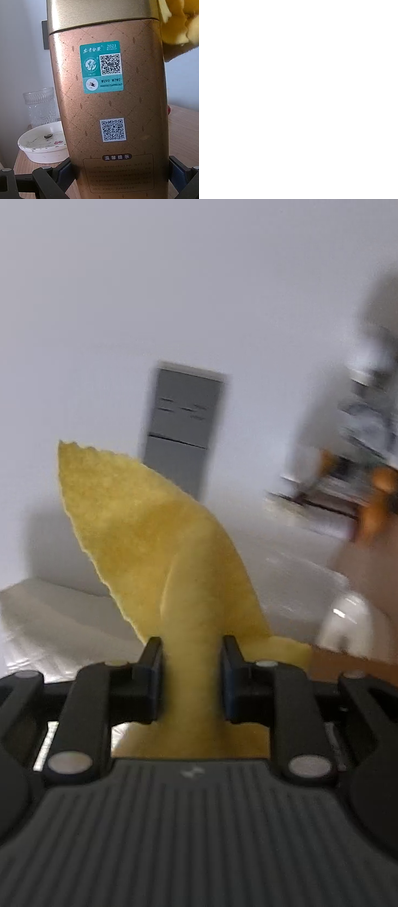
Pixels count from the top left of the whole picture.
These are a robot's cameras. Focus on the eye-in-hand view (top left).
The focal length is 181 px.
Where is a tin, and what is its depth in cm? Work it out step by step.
Location: (111, 89)
Endpoints: (58, 102), (165, 93)
Apparent span = sqrt((165 - 58)^2 + (102 - 93)^2) = 107 px
Actual span ≈ 6.3 cm
Distance from the camera = focal length * actual span / apparent span = 181 * 6.3 / 107 = 10.7 cm
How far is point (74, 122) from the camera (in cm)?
10.4
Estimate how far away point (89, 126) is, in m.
0.104
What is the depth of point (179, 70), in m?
0.824
